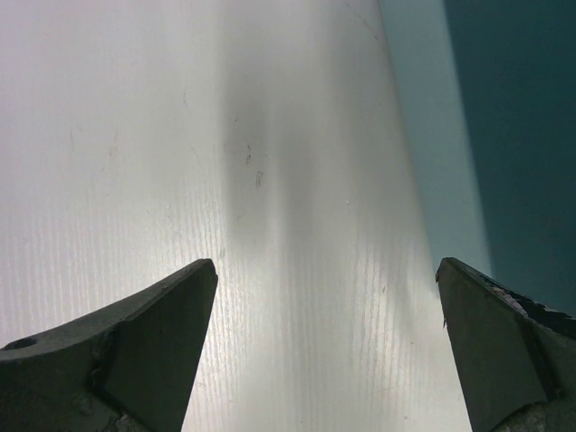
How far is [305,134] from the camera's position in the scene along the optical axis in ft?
0.81

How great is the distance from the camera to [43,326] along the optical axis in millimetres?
259

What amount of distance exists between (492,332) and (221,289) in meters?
0.19

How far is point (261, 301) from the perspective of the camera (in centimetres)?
26.0

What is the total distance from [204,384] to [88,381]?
0.21 metres

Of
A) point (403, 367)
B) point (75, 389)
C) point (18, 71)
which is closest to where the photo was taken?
point (75, 389)

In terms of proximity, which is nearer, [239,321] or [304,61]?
[304,61]

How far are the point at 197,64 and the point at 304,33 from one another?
0.07 meters

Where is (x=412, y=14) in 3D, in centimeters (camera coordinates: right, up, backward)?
(6.4, 10.3, -19.4)

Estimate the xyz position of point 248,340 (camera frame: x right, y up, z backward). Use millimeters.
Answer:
(-26, -82, -264)

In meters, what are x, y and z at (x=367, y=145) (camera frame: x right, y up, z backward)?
(0.051, 0.045, -0.248)

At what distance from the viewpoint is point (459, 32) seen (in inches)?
6.02

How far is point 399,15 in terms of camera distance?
0.694ft

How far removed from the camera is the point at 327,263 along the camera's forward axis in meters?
0.26

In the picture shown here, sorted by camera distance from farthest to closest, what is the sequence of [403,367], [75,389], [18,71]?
[403,367] > [18,71] > [75,389]

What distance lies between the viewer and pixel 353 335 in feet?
0.87

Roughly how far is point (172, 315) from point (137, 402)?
0.080 ft

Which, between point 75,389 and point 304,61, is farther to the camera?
point 304,61

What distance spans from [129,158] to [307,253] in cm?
12.3

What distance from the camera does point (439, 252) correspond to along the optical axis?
0.24m

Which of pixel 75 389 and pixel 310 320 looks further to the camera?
pixel 310 320

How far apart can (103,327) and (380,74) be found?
0.21 metres

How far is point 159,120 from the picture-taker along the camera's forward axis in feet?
0.80
